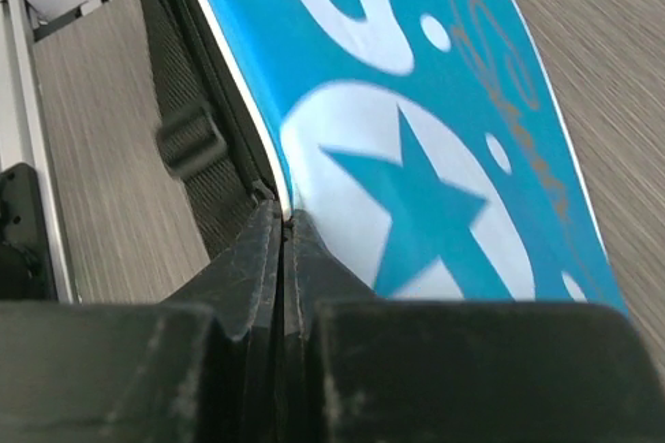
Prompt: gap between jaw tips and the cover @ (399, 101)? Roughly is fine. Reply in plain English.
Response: The gap between the jaw tips and the cover @ (399, 101) is about 3 inches.

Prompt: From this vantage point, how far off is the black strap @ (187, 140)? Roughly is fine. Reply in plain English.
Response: From the viewpoint of this photo, the black strap @ (187, 140) is 6 inches away.

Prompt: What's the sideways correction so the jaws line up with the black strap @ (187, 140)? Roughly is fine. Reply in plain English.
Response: To line the gripper up with the black strap @ (187, 140), it needs to move 1 inch to the left.

